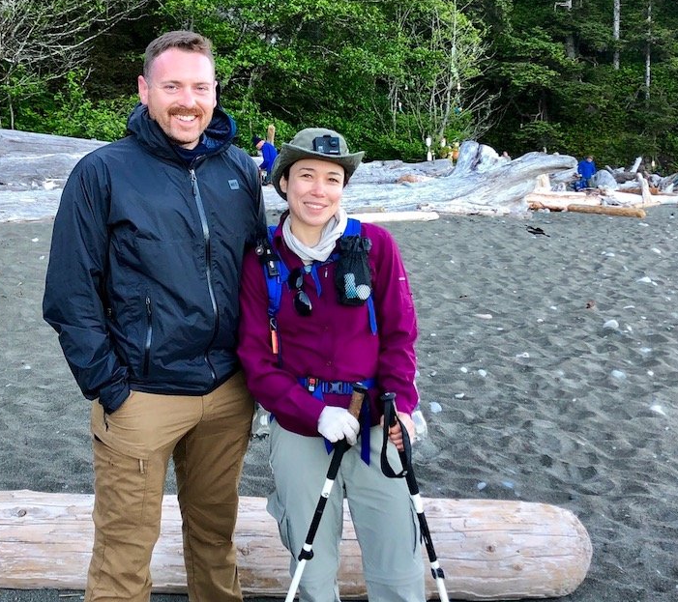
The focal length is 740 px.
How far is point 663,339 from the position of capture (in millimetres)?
7260

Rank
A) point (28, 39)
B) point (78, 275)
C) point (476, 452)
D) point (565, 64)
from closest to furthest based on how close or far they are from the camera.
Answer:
point (78, 275) < point (476, 452) < point (28, 39) < point (565, 64)

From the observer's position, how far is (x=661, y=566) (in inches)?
148

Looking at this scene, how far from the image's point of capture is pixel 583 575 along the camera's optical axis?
3487 millimetres

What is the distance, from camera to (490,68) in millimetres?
37970

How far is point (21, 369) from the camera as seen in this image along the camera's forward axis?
251 inches

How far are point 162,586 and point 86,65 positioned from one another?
25.8 metres

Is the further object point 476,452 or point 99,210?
point 476,452

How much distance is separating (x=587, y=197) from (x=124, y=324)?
17.1 meters

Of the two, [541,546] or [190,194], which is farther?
[541,546]

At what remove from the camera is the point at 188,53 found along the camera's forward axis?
2.55 m

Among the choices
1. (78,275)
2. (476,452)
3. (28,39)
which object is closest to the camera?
(78,275)

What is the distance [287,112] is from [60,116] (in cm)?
861

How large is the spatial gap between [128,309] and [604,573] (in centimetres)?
271

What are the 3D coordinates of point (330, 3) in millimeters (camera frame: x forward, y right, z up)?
(23631, -278, 9369)

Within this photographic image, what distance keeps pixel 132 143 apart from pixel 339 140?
73cm

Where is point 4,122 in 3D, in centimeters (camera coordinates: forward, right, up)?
(2371, -1066, 570)

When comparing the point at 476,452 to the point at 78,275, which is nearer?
the point at 78,275

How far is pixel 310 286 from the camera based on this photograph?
2.69 m

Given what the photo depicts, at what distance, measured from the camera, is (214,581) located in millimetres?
2914

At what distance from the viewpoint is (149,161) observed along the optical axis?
8.46 feet

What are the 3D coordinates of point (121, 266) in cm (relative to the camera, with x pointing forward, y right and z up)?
(251, -74, 12)

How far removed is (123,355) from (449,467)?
2.77 m
